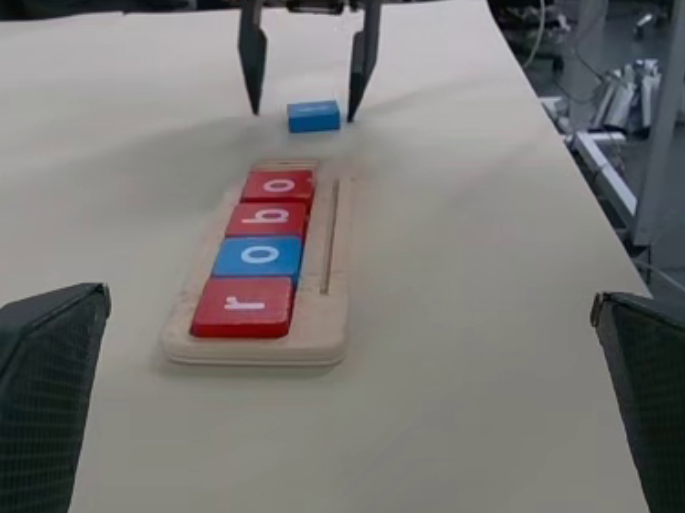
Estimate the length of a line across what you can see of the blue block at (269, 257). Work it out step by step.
Real span ≈ 3.0 cm
Edges: (220, 253), (300, 261)
Span in the image = √((300 - 220)² + (261 - 253)²) = 80 px
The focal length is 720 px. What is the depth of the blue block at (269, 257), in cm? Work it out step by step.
Distance = focal length × real span / span in the image = 720 × 3.0 / 80 = 27.0 cm
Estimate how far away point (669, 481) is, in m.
0.08
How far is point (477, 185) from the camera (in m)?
0.35
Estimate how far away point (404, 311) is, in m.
0.26
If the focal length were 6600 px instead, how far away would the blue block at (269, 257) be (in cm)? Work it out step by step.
Distance = focal length × real span / span in the image = 6600 × 3.0 / 80 = 247.5 cm
